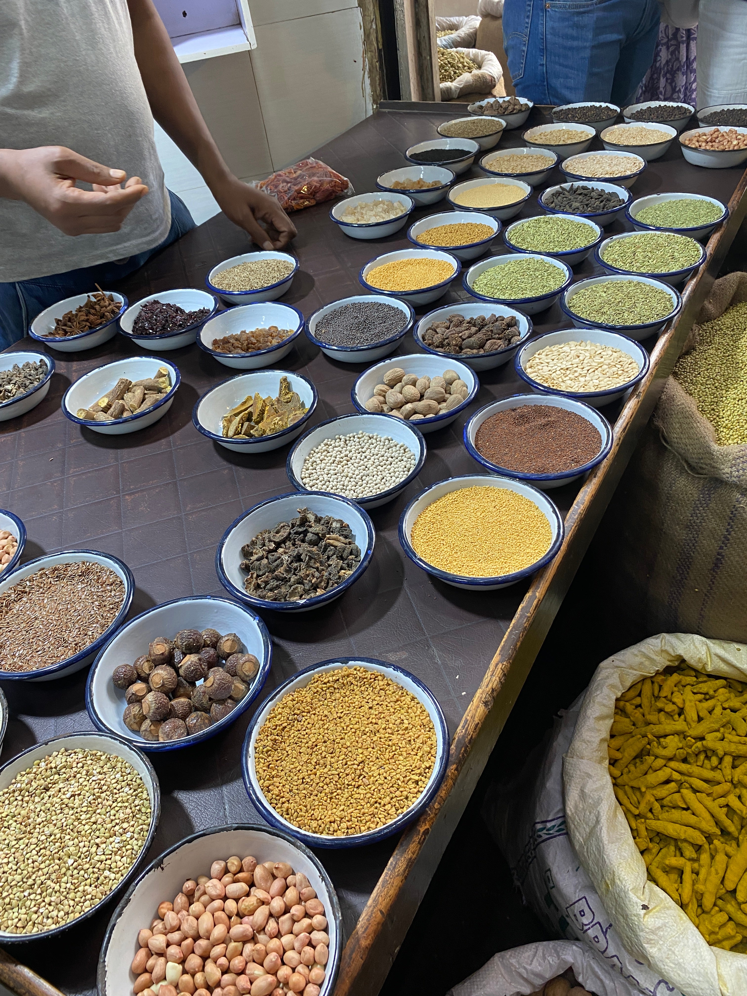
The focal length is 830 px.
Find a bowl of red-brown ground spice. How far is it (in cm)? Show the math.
Pixel: (539, 438)
Endpoints: (464, 435), (612, 442)
Size in the image = √((612 - 464)² + (442 - 435)²) = 148 px
Actual size ≈ 14.6 cm
Depth = focal length · actual size / size in the image = 830 · 14.6 / 148 = 81.9 cm
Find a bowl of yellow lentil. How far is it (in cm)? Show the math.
Pixel: (349, 747)
Endpoints: (249, 795), (440, 711)
Size in the image = √((440 - 249)² + (795 - 711)²) = 209 px
Actual size ≈ 15.2 cm
Depth = focal length · actual size / size in the image = 830 · 15.2 / 209 = 60.4 cm
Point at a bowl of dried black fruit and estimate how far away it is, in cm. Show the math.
Pixel: (289, 537)
Endpoints: (217, 573), (372, 529)
Size in the image = √((372 - 217)² + (573 - 529)²) = 161 px
Actual size ≈ 14.2 cm
Depth = focal length · actual size / size in the image = 830 · 14.2 / 161 = 73.2 cm
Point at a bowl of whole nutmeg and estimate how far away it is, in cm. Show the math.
Pixel: (179, 673)
Endpoints: (92, 717), (265, 630)
Size in the image = √((265 - 92)² + (717 - 630)²) = 194 px
Actual size ≈ 15.2 cm
Depth = focal length · actual size / size in the image = 830 · 15.2 / 194 = 65.0 cm
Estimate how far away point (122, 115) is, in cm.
102.5
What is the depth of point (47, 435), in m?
0.950
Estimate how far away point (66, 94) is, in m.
0.961
